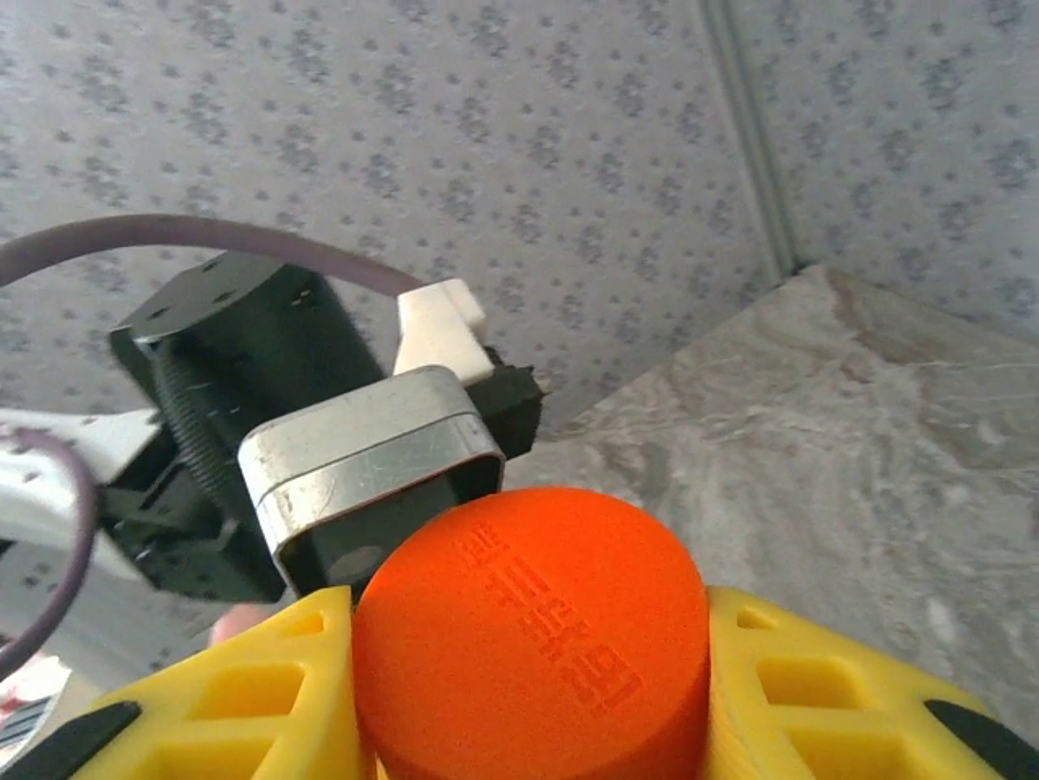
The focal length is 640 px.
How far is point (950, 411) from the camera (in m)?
0.555
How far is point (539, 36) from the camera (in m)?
0.668
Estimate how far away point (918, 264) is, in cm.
66.7
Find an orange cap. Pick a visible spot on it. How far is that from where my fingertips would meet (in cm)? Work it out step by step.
Where the fingertips would meet: pixel (528, 631), depth: about 9.3 cm
Orange cap: pixel (531, 632), depth: about 7.6 cm
Forward = object depth - fingertip depth = 7.6 - 9.3 = -1.7 cm
Right of the fingertips: about 0.0 cm
Down from the fingertips: about -0.6 cm
Distance = sqrt(forward^2 + right^2 + down^2) = sqrt((-1.7)^2 + 0.0^2 + (-0.6)^2) = 1.8 cm
